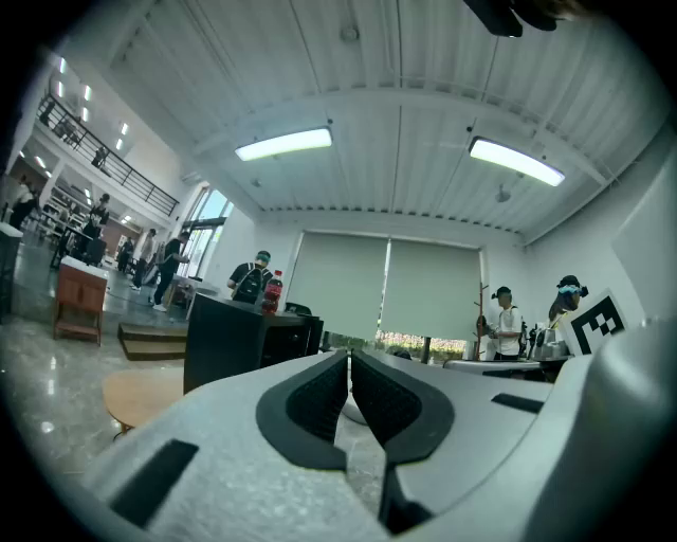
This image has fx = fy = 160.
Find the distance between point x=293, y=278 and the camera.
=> 2.96 metres.
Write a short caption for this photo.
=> A wide-angle view from a gripper shows people working in a bright, high-ceilinged indoor space.
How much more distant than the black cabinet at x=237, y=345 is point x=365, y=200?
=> 2.11 metres.
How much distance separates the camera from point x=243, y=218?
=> 3.41 metres.
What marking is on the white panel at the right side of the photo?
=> A black and white square marker pattern
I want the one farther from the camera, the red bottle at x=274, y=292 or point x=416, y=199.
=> Point x=416, y=199.
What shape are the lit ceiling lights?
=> The ceiling lights are long rectangles.
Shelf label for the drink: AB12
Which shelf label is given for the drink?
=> The shelf label for the drink is AB12.
